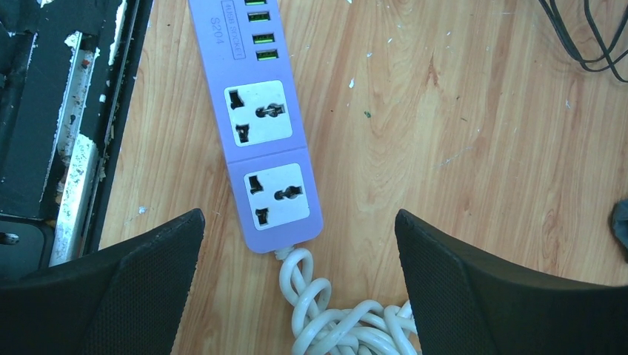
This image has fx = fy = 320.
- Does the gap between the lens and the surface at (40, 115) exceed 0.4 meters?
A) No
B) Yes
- A
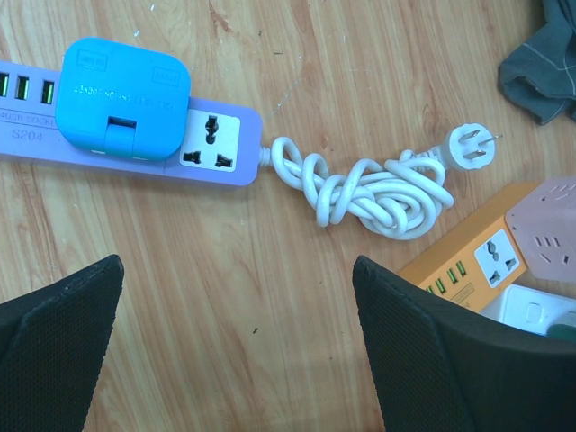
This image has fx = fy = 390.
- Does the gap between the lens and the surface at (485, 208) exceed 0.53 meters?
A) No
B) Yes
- A
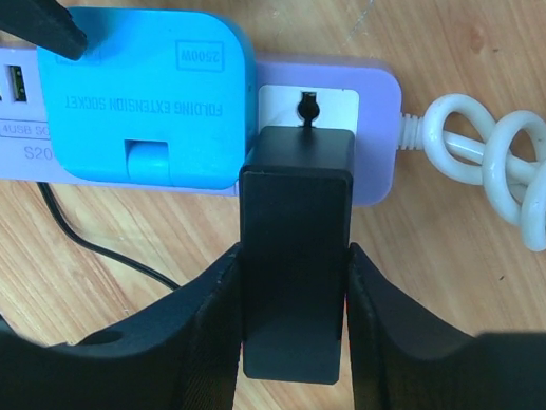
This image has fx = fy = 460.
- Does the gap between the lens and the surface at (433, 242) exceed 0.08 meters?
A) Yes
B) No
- A
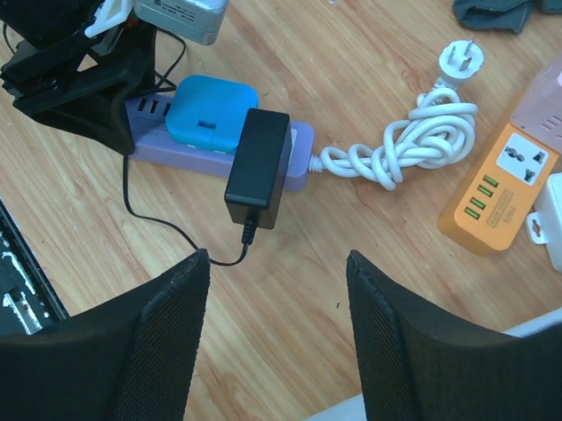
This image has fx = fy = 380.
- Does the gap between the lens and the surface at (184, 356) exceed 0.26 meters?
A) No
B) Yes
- A
